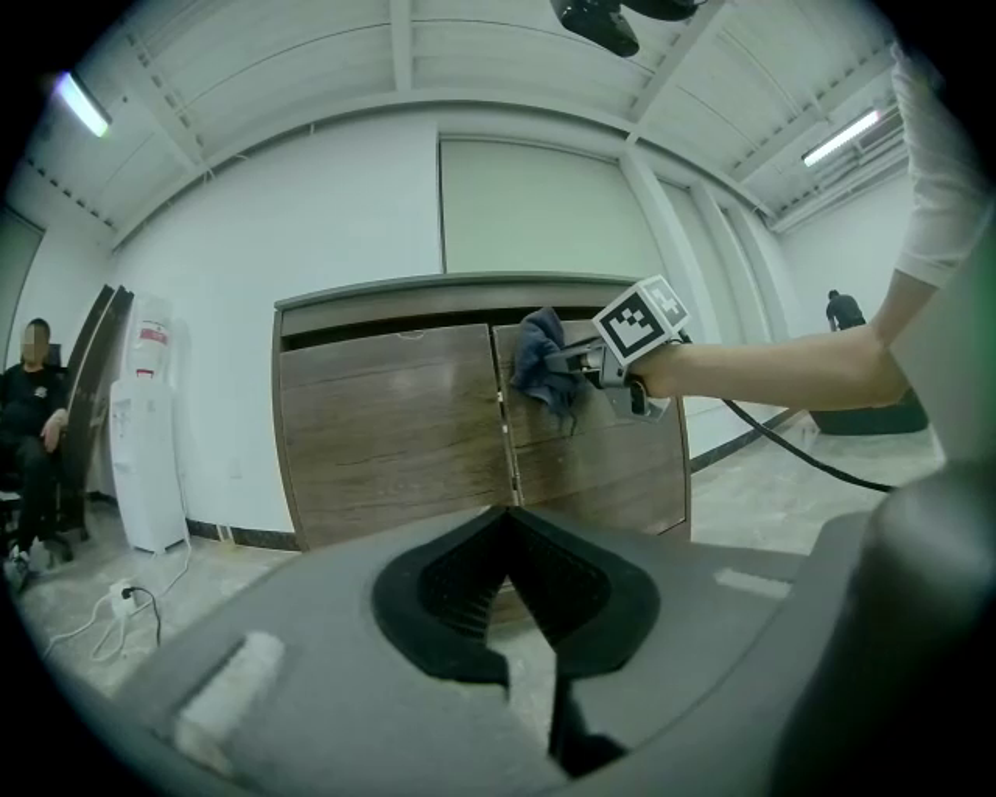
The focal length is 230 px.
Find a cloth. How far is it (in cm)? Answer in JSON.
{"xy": [540, 330], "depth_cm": 34.6}
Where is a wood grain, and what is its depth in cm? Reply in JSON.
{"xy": [613, 473], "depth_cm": 38.2}
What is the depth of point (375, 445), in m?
0.324
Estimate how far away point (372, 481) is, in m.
0.317
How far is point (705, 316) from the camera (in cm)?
121.2
